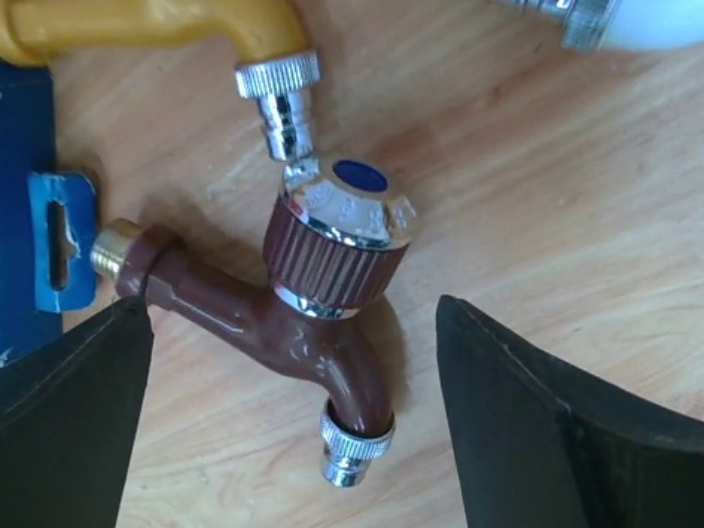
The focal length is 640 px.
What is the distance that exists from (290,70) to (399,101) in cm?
3.2

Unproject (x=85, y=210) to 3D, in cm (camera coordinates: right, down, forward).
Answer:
(-9.0, -1.8, 20.8)

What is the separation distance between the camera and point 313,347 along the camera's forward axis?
0.185 metres

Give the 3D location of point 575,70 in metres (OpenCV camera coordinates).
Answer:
(0.056, -0.049, 0.163)

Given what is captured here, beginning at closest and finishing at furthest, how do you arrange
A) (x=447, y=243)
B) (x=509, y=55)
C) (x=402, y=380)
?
(x=509, y=55) < (x=447, y=243) < (x=402, y=380)

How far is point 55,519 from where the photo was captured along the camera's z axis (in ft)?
0.283

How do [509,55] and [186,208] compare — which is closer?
[509,55]

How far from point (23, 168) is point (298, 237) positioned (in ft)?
0.337

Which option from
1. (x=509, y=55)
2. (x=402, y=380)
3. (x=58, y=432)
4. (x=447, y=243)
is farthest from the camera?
(x=402, y=380)

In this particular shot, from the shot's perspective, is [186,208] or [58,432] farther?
[186,208]

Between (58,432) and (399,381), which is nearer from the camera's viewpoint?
(58,432)

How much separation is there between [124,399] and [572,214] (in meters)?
0.123

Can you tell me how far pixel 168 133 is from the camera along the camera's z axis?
19.9 cm

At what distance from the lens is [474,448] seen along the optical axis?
0.116 m

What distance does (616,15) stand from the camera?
0.141 metres

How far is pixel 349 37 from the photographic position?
0.570ft

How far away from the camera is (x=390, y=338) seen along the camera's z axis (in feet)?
0.670

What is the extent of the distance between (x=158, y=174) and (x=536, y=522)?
16.0 centimetres

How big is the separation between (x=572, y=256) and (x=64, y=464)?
140mm

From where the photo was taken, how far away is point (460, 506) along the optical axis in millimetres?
220

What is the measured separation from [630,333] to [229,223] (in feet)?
0.401

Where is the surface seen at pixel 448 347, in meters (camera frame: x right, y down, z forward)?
(0.019, 0.017, 0.132)

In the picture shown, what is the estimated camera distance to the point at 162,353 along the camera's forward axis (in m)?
0.232
